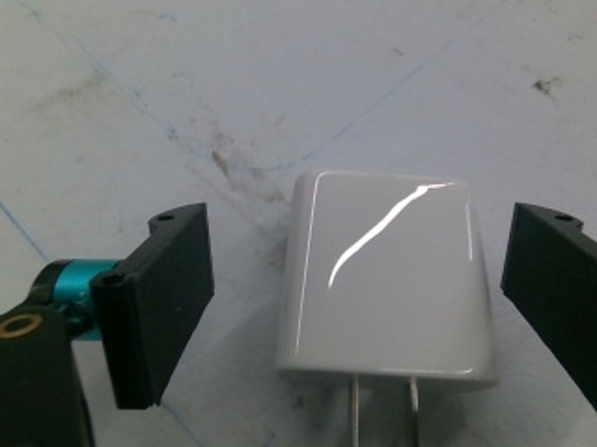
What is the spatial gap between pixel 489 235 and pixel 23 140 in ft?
0.505

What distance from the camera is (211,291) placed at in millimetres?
111

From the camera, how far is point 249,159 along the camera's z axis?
0.135 m

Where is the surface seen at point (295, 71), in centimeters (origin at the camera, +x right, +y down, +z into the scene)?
(-0.1, -5.9, 15.5)

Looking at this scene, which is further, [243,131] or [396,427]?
[243,131]

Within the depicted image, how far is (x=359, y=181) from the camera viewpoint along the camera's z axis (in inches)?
3.75

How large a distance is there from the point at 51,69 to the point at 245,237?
0.104m

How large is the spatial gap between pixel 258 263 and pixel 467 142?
0.085 meters

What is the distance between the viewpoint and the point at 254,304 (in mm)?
110

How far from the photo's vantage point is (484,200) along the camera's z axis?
0.128m

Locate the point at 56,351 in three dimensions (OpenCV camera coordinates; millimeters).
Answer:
(-32, 17, 56)

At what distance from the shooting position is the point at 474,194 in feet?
0.423

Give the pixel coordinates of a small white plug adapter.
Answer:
[385,274]

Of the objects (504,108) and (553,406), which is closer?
(553,406)

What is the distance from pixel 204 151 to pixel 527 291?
0.339 feet

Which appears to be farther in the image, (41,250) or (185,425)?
(41,250)

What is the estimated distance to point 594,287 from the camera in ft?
0.223

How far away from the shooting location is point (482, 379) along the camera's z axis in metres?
0.081
